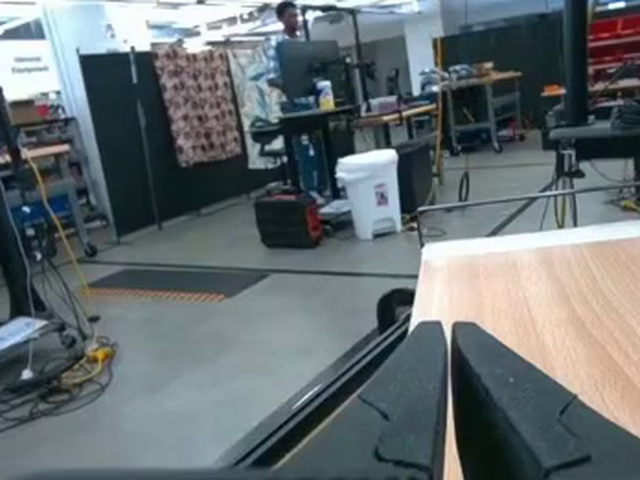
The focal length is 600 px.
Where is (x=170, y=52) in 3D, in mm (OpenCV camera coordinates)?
(-1406, -1788, 5891)

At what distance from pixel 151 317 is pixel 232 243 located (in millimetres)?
1457

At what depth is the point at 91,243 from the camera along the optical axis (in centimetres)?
517.2

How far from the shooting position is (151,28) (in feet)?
19.635

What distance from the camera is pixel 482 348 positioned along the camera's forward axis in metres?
0.089

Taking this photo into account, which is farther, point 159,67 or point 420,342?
point 159,67

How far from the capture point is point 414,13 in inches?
222.68

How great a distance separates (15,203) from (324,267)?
1758 millimetres

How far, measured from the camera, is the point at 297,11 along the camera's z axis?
5719 mm

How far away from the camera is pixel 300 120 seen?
4.430 metres

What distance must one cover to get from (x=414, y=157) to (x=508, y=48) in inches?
69.50

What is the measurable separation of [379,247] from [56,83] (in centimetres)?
334.4

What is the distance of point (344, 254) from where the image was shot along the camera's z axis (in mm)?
4099

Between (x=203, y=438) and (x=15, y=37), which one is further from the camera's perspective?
(x=15, y=37)

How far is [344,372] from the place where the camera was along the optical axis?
59.8cm

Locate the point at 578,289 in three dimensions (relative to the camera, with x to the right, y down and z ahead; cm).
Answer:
(17.0, 3.3, 37.5)

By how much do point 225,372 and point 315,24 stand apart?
417.6 centimetres

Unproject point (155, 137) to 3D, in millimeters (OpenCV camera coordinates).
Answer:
(-1521, -966, 5821)

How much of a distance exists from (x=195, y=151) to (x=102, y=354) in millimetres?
3337

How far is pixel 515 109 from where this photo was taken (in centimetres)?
564.1

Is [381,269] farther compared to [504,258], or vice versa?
[381,269]

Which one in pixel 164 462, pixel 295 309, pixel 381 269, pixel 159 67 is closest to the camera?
pixel 164 462

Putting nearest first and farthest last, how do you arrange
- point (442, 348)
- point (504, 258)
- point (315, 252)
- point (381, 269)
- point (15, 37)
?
point (442, 348), point (504, 258), point (381, 269), point (315, 252), point (15, 37)
